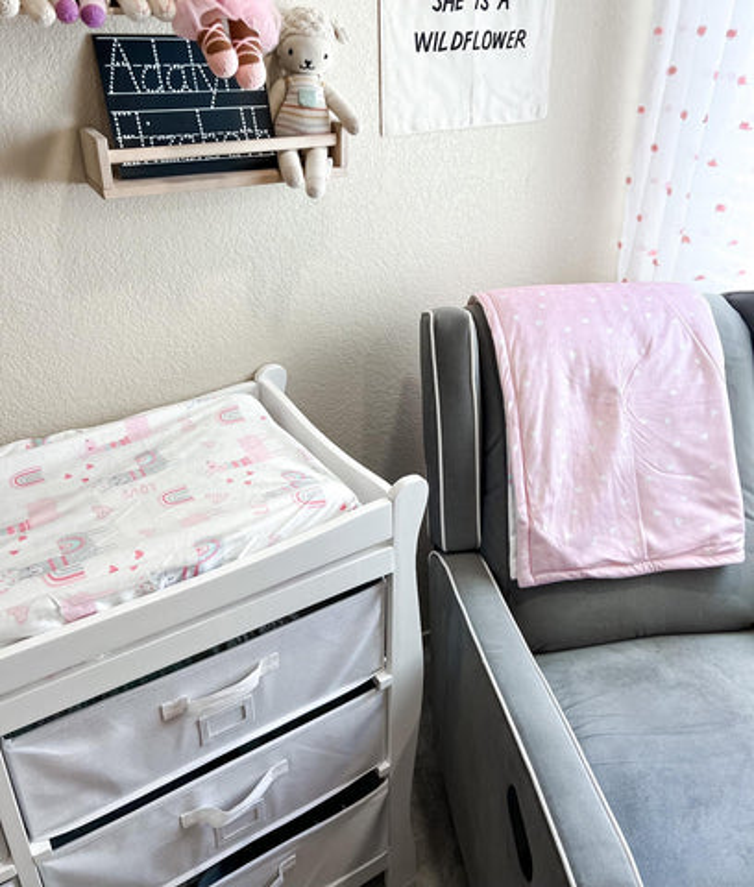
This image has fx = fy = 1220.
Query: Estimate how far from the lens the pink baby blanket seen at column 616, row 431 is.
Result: 2.02m
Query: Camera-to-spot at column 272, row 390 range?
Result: 2.04m
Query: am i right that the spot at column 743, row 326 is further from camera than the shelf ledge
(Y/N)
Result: Y
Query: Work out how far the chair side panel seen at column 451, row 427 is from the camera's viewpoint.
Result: 1.99m
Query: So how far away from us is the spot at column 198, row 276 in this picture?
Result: 1.96m
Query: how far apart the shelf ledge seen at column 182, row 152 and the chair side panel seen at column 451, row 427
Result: 0.61m
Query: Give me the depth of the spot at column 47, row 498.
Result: 1.76m
